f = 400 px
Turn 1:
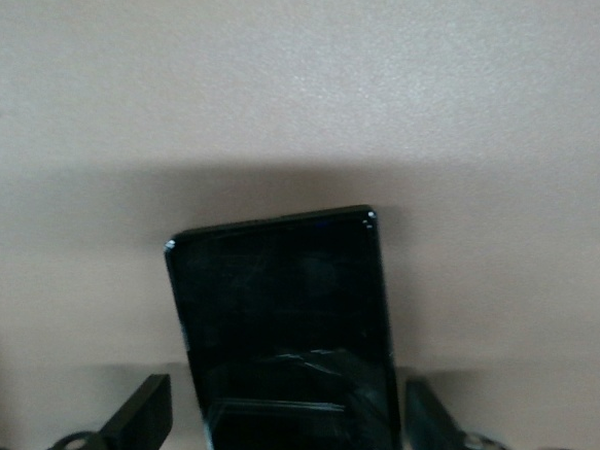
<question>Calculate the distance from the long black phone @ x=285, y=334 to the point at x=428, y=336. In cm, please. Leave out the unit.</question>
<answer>5.3</answer>
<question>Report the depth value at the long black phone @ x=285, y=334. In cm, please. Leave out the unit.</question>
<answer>13.2</answer>
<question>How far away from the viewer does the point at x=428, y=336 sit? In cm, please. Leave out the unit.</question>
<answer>14.3</answer>
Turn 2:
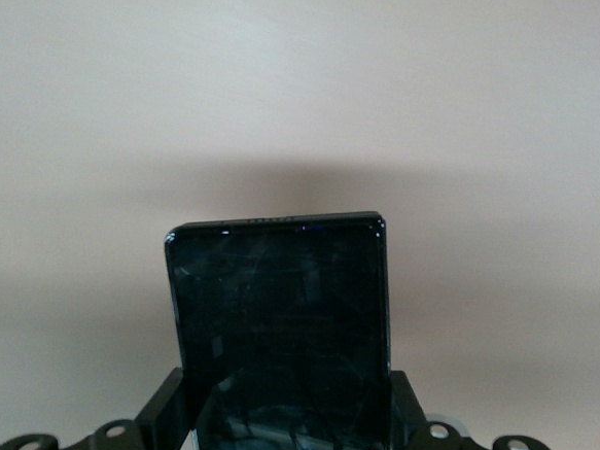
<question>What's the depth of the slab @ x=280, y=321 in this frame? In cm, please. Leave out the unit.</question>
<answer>13.0</answer>
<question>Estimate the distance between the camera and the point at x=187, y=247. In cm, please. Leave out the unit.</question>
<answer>13.0</answer>
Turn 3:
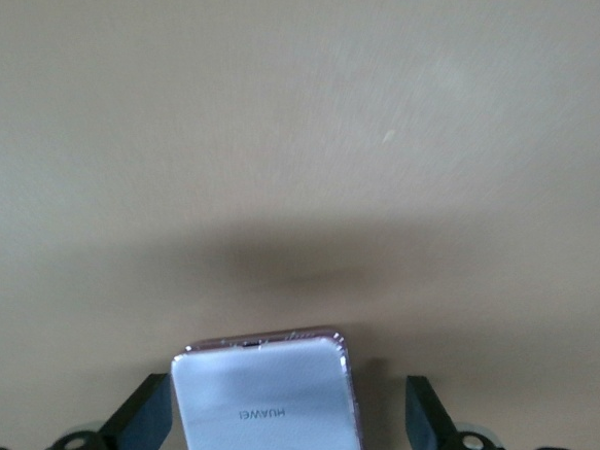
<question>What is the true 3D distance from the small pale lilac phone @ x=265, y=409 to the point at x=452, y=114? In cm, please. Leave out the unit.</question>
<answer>14.3</answer>
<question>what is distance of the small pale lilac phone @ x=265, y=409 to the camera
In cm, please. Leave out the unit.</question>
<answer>16.2</answer>
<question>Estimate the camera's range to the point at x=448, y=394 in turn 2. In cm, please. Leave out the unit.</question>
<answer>29.1</answer>
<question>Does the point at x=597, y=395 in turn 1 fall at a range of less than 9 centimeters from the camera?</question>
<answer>No.</answer>
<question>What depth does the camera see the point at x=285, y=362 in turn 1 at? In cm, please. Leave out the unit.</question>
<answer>13.4</answer>
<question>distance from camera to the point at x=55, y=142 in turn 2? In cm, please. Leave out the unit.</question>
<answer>23.1</answer>
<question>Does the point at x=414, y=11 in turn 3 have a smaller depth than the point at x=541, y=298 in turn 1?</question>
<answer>No.</answer>
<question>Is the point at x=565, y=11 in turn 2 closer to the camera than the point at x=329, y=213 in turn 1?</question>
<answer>No.</answer>
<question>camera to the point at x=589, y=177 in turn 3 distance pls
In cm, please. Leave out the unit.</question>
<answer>15.7</answer>
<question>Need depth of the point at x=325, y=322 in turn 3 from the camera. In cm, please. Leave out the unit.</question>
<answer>17.5</answer>
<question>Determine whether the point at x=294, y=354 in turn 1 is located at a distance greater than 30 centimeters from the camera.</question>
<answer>No.</answer>
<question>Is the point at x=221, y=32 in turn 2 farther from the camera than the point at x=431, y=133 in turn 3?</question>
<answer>Yes.</answer>
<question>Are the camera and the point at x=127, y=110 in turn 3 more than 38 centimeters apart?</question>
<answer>No.</answer>
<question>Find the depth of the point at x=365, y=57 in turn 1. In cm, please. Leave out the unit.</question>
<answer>12.6</answer>
